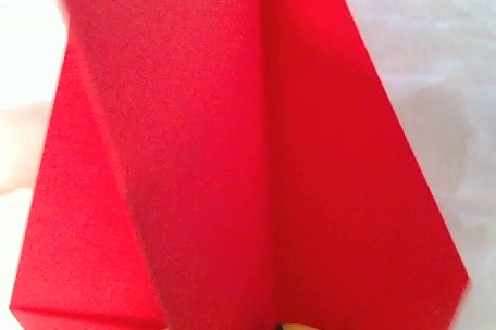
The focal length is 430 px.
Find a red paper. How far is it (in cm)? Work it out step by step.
Location: (283, 238)
Opposite edges: (38, 178), (422, 178)
Span in pixels = 422 - 38 = 384 px
Physical span ~ 9.1 cm
Depth = focal length * physical span / span in pixels = 430 * 9.1 / 384 = 10.2 cm
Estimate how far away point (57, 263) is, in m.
0.102
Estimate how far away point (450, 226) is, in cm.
10.3
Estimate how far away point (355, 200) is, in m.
0.101
